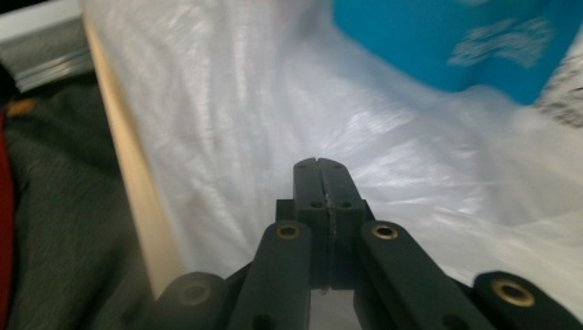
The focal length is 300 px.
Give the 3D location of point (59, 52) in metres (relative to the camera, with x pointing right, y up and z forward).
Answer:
(-0.968, 0.467, 1.241)

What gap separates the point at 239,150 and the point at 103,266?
0.415 ft

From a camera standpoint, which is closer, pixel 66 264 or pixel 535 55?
pixel 535 55

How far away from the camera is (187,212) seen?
112mm

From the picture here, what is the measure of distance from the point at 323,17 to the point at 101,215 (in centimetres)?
18.9

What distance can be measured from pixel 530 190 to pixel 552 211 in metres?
0.01

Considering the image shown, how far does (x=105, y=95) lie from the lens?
0.571 feet

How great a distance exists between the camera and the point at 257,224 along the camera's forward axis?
103 mm

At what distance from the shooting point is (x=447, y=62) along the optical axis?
124 mm

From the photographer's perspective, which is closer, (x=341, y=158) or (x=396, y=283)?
(x=396, y=283)

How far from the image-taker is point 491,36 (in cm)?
11.2

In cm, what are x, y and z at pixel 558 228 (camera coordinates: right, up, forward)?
(9.9, -2.4, 11.0)

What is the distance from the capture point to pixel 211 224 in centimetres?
10.6

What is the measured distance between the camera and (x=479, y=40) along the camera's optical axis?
113mm

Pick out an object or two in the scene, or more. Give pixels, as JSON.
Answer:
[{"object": "film", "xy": [239, 124]}]

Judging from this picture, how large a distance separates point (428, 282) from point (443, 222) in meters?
0.07

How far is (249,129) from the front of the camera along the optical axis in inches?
5.21

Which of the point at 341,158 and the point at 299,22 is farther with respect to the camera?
the point at 299,22
